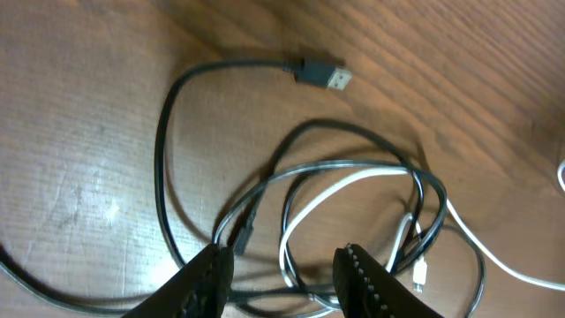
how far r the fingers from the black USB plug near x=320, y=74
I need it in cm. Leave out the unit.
12.0
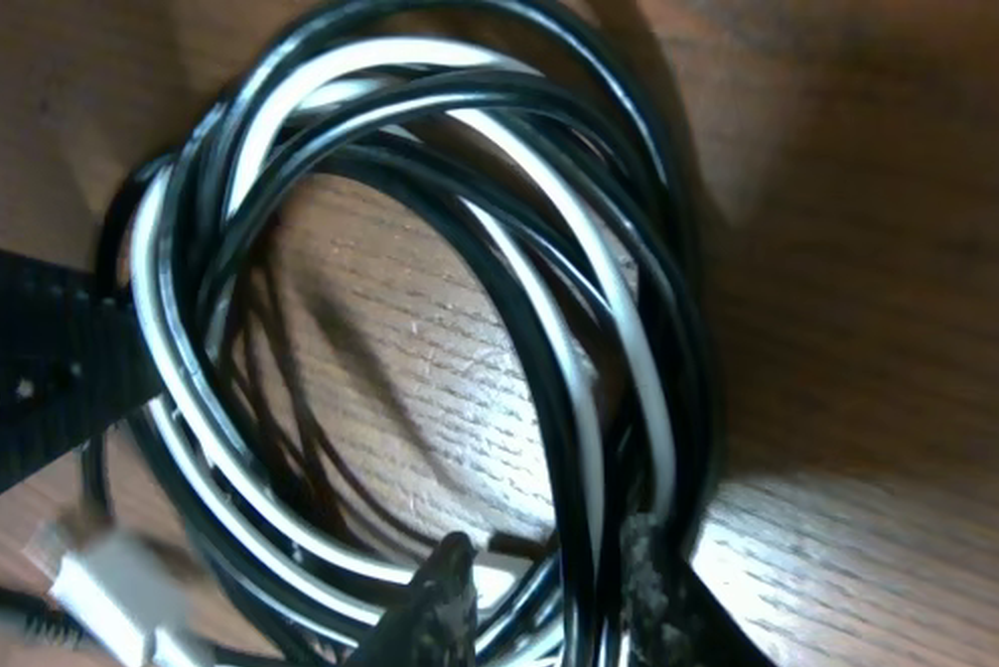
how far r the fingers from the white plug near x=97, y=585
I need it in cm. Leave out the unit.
12.2
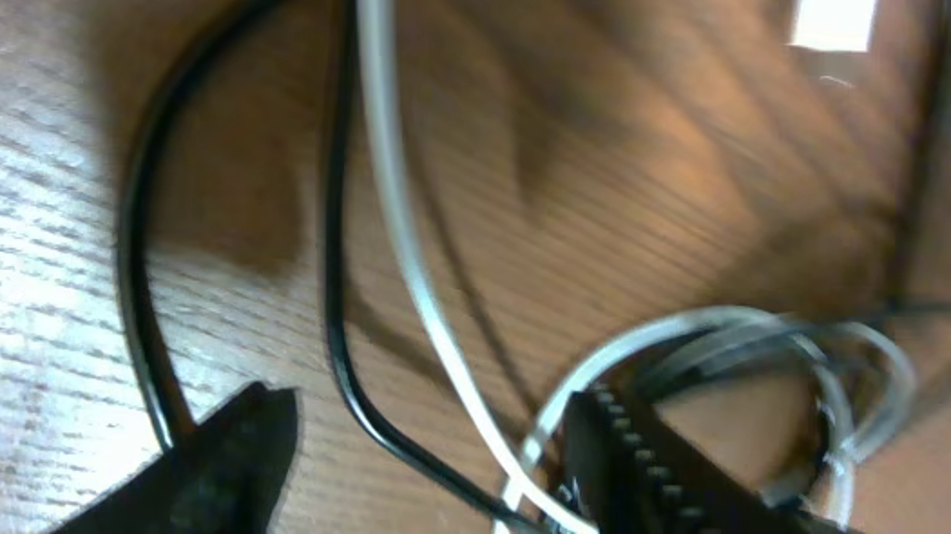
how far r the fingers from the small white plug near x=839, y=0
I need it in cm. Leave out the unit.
14.0
